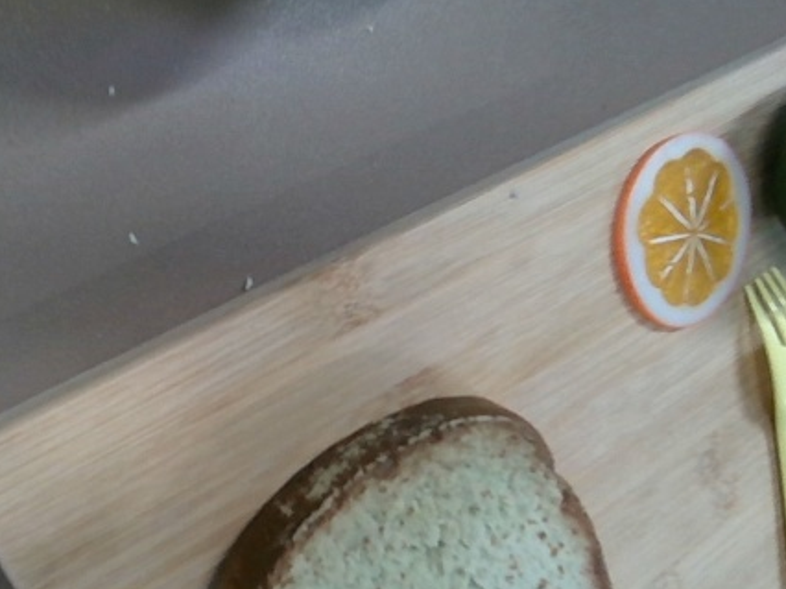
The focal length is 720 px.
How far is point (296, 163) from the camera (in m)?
0.182
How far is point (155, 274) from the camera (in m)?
0.172
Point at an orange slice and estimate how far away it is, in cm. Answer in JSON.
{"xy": [683, 211], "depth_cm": 21.4}
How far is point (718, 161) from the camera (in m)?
0.217
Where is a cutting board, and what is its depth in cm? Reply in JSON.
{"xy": [109, 492], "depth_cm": 16.3}
